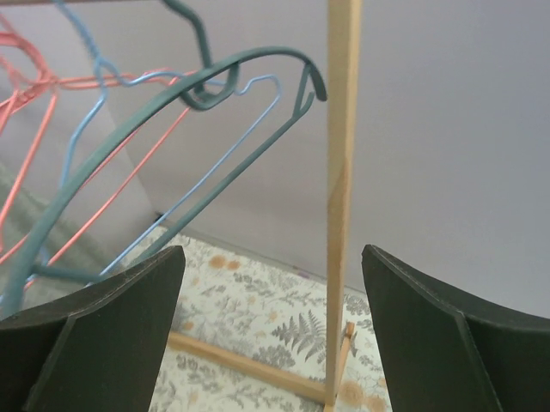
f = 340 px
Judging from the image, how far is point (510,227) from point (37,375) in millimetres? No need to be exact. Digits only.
547
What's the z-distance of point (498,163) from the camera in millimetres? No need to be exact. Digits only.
420
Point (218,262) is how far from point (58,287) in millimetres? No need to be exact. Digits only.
343
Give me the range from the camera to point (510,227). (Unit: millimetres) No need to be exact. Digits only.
464
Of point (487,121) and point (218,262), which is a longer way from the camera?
point (218,262)
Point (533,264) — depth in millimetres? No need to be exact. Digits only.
480
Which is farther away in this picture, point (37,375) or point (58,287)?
point (58,287)
